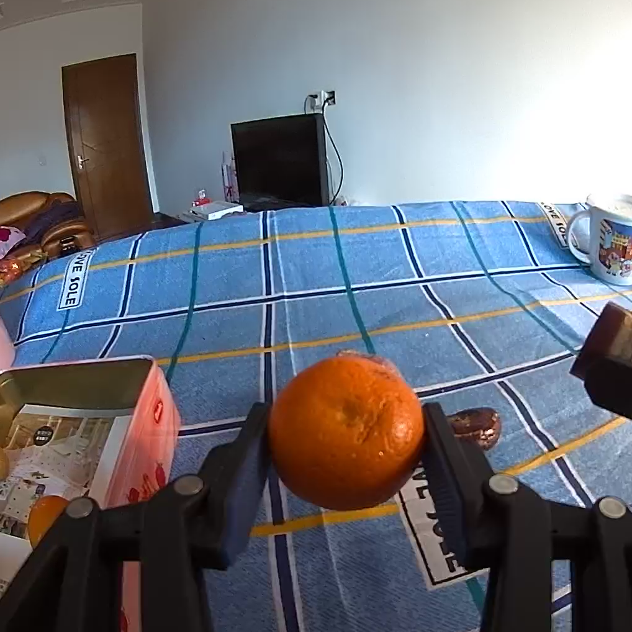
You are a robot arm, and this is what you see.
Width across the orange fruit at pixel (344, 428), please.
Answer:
around 1.7 inches
